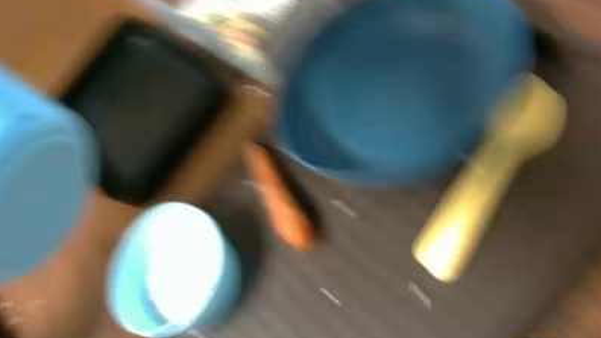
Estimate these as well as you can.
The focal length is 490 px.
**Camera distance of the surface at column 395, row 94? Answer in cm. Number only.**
45.0

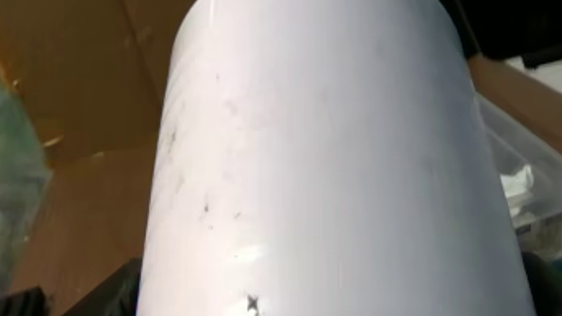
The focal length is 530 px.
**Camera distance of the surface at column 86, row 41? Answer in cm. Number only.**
85.6

